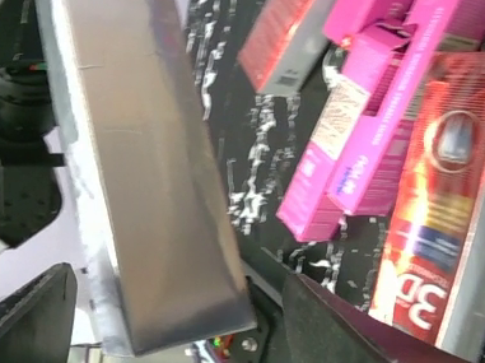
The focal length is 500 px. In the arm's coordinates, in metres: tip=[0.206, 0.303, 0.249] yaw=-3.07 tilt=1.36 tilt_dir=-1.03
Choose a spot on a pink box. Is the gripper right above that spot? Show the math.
Pink box: pixel (456, 8)
Where the gripper would land: (173, 283)
Offset right in the picture: about -0.025 m, after correcting for the viewing angle (in raw pixels, the point is right of the landing spot)
Offset up in the picture: about 0.157 m
Picture right, in the arm's axes = (cos(yaw), sin(yaw)) = (cos(-3.07), sin(-3.07)) = (-0.997, -0.072)
Picture up, in the arm's axes = (-sin(yaw), cos(yaw)) = (0.072, -0.997)
Move = offset right * picture right + offset up * picture up = -0.025 * (-0.997, -0.072) + 0.157 * (0.072, -0.997) = (0.036, -0.155) m
Target = tip + move = (0.206, 0.303) + (0.036, -0.155) = (0.242, 0.148) m
Distance to move = sqrt(0.036^2 + (-0.155)^2) = 0.159 m
Lined up (within 0.02 m)? 0.159 >= 0.02, so no
